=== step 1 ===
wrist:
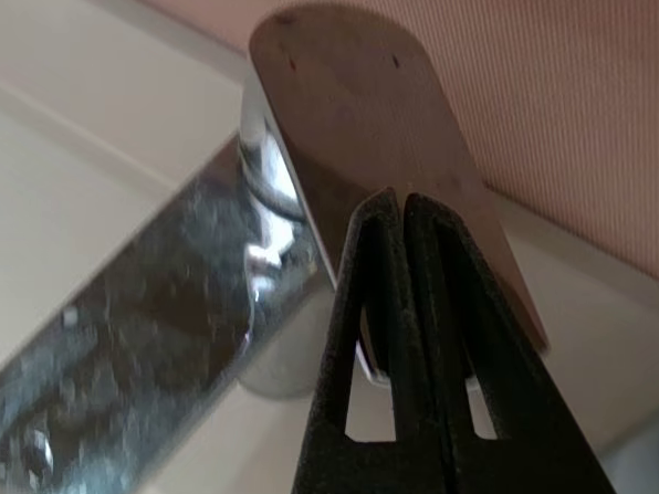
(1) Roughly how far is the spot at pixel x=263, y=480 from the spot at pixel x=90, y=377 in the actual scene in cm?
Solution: 10.8 cm
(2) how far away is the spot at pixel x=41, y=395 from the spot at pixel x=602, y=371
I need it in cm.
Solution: 18.6 cm
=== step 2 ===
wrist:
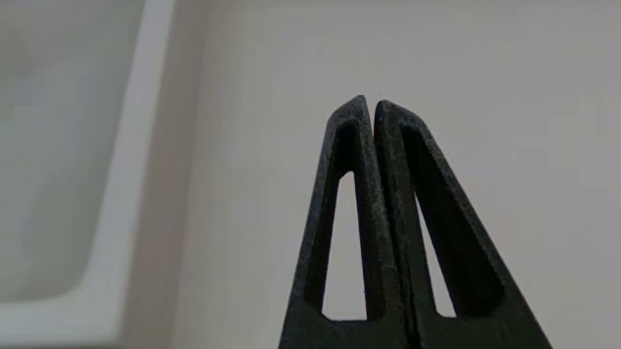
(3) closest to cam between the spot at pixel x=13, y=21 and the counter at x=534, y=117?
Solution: the counter at x=534, y=117
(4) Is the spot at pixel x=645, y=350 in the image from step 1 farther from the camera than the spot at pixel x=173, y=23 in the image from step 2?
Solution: no
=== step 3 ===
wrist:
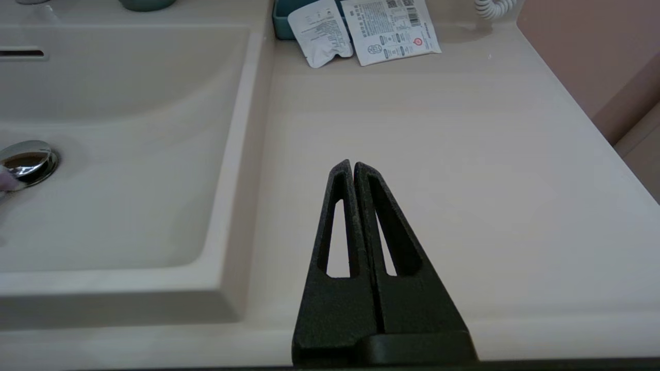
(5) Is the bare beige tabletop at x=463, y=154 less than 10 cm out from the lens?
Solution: no
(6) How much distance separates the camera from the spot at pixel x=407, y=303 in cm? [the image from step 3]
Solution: 7.4 cm
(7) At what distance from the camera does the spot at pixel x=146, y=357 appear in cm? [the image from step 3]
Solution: 22.9 cm
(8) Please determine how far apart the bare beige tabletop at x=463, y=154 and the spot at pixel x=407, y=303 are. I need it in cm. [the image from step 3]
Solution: 30.1 cm
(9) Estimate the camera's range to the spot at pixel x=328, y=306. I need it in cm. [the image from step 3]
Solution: 7.4 cm
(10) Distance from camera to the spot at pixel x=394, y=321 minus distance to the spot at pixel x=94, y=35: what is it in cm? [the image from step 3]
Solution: -32.1 cm
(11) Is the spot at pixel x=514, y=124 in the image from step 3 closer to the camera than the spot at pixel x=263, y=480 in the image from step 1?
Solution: no
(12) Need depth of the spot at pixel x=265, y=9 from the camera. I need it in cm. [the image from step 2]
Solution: 37.7 cm
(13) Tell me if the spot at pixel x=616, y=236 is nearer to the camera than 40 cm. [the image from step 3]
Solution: yes
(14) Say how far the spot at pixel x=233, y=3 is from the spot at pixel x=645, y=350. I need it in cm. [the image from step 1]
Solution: 19.0 cm
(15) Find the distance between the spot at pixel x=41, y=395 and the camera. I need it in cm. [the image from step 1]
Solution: 14.9 cm
